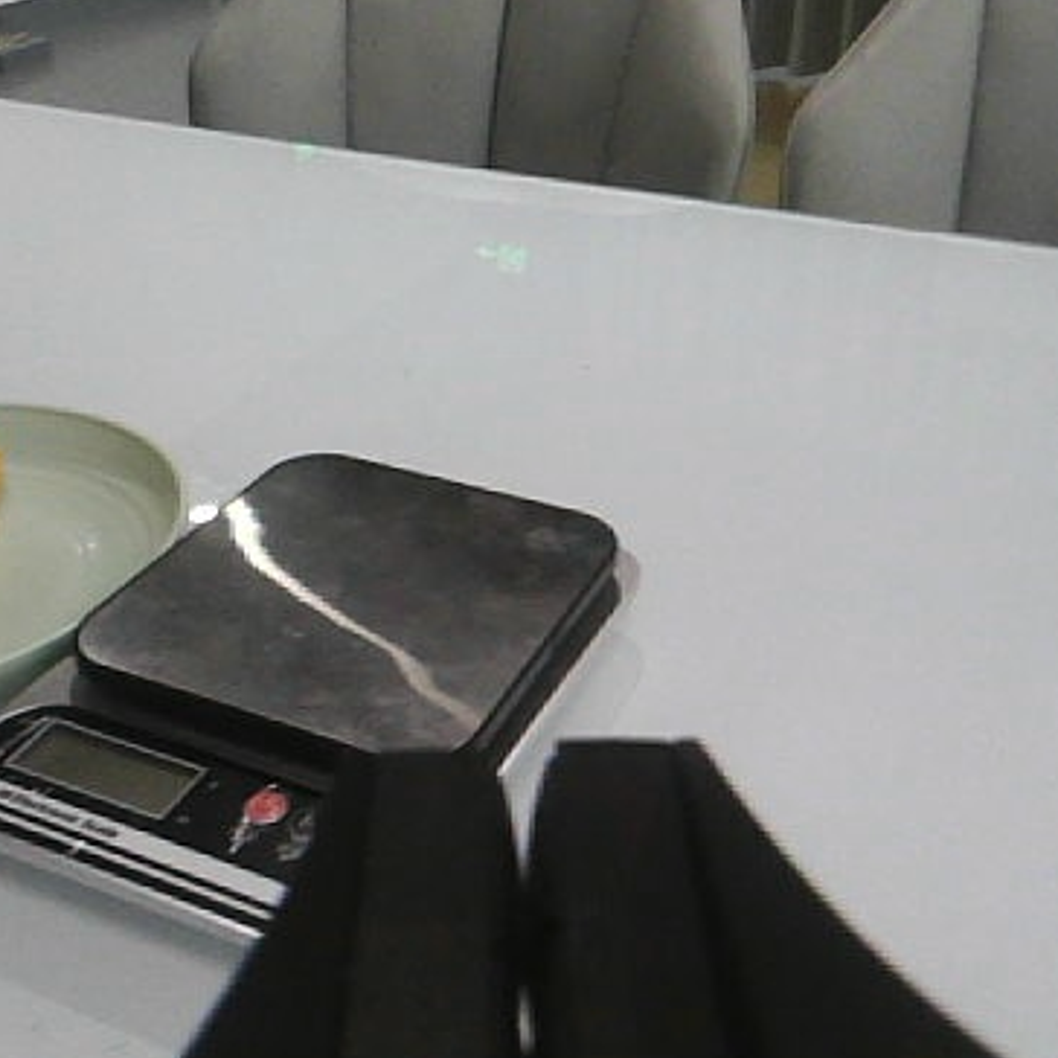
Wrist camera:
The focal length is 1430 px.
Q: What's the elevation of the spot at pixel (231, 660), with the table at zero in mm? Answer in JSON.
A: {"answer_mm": 40}
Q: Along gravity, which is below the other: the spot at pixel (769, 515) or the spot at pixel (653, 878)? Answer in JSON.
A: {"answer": "spot at pixel (769, 515)"}
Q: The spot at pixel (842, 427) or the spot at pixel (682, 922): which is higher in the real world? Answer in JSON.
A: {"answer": "spot at pixel (682, 922)"}
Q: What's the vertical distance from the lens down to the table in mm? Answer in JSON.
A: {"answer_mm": 296}
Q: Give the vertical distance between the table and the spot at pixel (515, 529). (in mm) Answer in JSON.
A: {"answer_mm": 41}
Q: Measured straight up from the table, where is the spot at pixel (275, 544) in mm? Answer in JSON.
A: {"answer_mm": 41}
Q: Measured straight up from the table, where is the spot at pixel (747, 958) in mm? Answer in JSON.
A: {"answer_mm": 231}
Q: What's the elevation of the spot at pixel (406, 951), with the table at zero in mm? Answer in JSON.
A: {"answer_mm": 229}
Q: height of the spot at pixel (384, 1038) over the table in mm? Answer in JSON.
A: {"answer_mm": 231}
